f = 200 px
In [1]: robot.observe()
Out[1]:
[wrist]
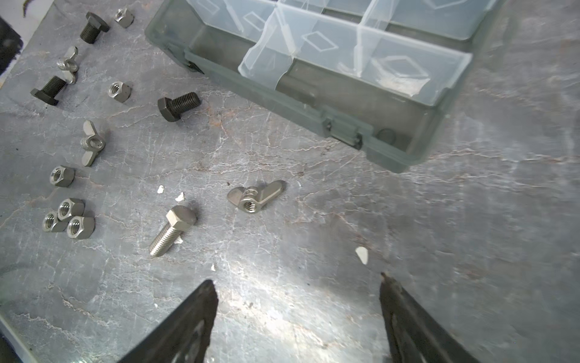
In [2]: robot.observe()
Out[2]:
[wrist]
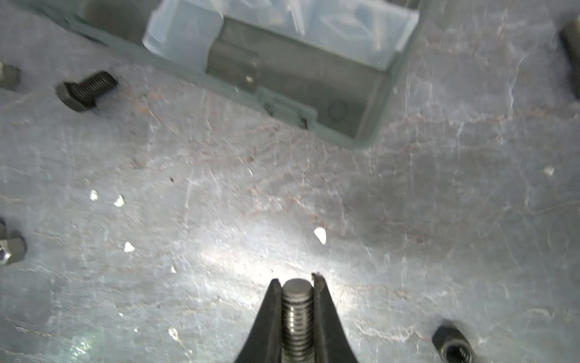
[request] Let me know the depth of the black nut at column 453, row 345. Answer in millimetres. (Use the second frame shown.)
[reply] Approximately 140 mm.
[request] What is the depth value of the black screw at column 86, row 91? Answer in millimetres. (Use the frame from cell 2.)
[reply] Roughly 183 mm from the viewpoint.
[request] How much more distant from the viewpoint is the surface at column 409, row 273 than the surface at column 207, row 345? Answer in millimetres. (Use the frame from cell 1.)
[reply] The gap is 64 mm.
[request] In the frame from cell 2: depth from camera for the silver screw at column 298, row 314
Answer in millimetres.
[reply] Approximately 77 mm.
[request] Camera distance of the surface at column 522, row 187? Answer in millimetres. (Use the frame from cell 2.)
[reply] Roughly 143 mm.
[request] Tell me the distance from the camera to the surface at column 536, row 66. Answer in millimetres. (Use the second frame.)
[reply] Maybe 143 mm.
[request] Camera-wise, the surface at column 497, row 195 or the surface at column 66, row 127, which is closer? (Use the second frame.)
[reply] Pretty sure it's the surface at column 497, row 195.
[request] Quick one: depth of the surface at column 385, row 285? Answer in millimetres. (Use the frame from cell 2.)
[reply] Approximately 156 mm.
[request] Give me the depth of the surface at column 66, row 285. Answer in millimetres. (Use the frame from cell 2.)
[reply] Close to 201 mm.
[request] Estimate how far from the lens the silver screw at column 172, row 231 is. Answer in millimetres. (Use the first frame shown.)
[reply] I'd say 195 mm.
